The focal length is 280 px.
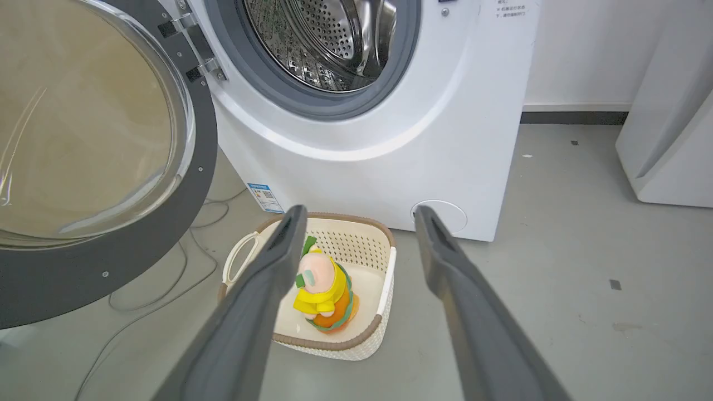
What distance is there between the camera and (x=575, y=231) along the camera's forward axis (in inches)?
22.56

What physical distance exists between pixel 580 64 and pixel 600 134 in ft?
0.691

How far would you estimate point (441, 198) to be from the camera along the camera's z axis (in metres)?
0.523

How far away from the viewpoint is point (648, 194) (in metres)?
0.553

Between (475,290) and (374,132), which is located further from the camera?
(374,132)

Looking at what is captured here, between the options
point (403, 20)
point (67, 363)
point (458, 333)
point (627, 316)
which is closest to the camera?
point (458, 333)

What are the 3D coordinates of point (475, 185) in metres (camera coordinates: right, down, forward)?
(0.210, -0.021, 0.475)

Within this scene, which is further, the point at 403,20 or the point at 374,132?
the point at 374,132

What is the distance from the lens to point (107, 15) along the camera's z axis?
35.1 cm

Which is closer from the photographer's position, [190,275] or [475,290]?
[475,290]

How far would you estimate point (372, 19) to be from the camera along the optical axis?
2.248 feet

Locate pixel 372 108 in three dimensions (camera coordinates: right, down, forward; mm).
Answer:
(31, -148, 460)

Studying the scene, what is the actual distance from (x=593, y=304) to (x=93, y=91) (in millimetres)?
870

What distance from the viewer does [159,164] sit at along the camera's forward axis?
453 millimetres

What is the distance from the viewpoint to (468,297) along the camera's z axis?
0.244 feet

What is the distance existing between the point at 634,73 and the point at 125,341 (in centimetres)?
140.1

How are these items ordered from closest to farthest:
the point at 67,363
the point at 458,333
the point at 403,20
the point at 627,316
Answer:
the point at 458,333 < the point at 403,20 < the point at 627,316 < the point at 67,363

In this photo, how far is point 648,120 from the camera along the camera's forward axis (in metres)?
0.540

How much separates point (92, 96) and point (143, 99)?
63mm

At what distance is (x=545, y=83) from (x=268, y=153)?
0.772 metres

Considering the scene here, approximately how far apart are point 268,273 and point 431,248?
5.3cm

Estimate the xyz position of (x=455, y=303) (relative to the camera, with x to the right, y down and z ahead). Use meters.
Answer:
(0.028, 0.030, 0.075)

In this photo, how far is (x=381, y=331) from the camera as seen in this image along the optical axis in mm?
451
